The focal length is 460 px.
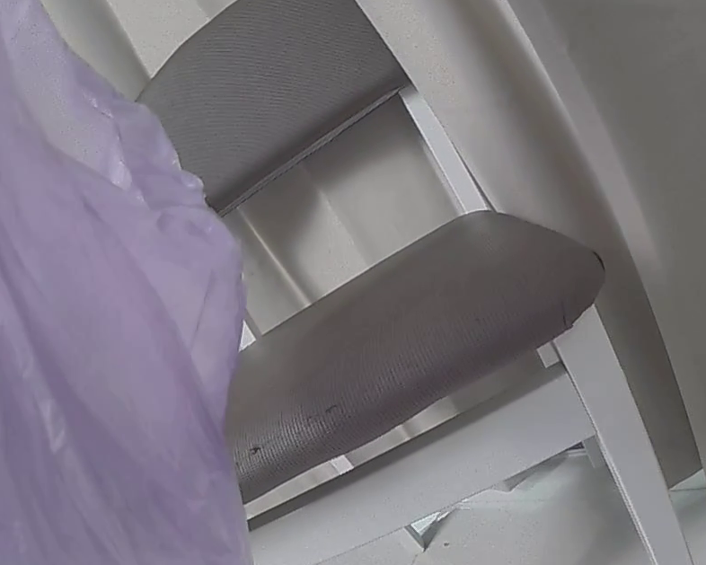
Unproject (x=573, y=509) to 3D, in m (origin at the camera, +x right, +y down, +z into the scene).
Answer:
(0.309, 0.321, 0.559)

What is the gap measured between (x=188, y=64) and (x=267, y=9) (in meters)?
0.116

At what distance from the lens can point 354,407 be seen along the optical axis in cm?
19.8

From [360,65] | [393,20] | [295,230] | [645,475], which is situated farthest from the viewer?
[295,230]

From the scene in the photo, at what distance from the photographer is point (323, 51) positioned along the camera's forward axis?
51.8cm

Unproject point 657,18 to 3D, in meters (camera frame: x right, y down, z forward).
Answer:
(0.189, -0.182, 0.247)

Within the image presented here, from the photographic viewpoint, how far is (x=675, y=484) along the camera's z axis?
458 millimetres

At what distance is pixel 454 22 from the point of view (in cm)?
37.7

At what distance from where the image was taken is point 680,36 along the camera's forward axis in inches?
9.75

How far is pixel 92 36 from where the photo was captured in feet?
2.129

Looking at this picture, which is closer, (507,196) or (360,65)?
(507,196)

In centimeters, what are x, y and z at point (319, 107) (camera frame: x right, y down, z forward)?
(-4.2, -20.2, 53.6)

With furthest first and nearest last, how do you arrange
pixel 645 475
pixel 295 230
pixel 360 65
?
pixel 295 230 → pixel 360 65 → pixel 645 475

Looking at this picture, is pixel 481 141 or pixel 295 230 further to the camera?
pixel 295 230

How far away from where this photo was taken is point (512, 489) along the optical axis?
0.677 meters

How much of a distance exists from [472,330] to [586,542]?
50.9 centimetres

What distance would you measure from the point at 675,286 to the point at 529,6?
0.214 meters

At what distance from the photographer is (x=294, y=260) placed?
2.261ft

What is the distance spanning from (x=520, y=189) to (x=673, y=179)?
15.2 centimetres

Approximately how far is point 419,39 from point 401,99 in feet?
0.496

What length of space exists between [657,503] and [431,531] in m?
0.583

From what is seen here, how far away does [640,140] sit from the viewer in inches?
10.30
